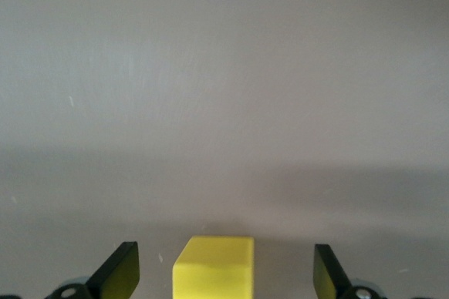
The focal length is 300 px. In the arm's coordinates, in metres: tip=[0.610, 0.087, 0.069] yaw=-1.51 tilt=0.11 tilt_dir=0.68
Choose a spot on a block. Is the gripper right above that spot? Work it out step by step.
Block: at (214, 280)
Spot straight below the gripper: (240, 216)
Error right in the picture ≈ -0.012 m
Error up in the picture ≈ -0.026 m
Picture right, in the arm's axes = (cos(yaw), sin(yaw)) = (cos(-1.51), sin(-1.51)) = (0.061, -0.998)
Picture up, in the arm's axes = (-sin(yaw), cos(yaw)) = (0.998, 0.061)
Move = error right * picture right + error up * picture up = -0.012 * (0.061, -0.998) + (-0.026) * (0.998, 0.061) = (-0.027, 0.010) m
New position = tip + move = (0.610, 0.087) + (-0.027, 0.010) = (0.583, 0.097) m
Length of the move = sqrt((-0.027)^2 + 0.010^2) = 0.029 m
Lined up (within 0.02 m)? 0.029 >= 0.02, so no
